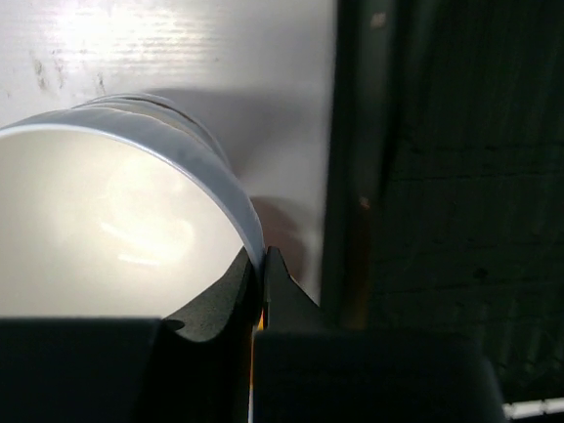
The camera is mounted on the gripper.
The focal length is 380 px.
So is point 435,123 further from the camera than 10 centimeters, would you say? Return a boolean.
True

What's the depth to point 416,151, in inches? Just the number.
11.0

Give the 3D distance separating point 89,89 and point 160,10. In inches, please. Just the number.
2.9

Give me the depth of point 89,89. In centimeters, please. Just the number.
26.1

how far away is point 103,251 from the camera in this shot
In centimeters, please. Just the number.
17.2

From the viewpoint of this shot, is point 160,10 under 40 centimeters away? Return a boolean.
True

